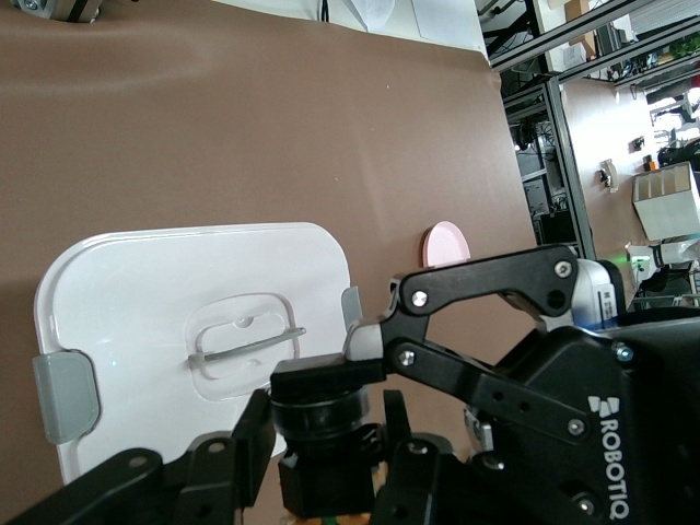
Tell me the distance between the camera and the box lid seen at x=142, y=284.

0.359 m.

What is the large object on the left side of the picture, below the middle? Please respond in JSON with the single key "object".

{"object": "white lidded container with grey side clips"}

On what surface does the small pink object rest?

The small pink object rests on the brown tabletop.

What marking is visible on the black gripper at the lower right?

The word "ROBOTIQ" is printed on it in white letters, next to a logo.

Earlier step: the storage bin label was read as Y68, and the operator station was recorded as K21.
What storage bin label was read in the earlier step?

Y68

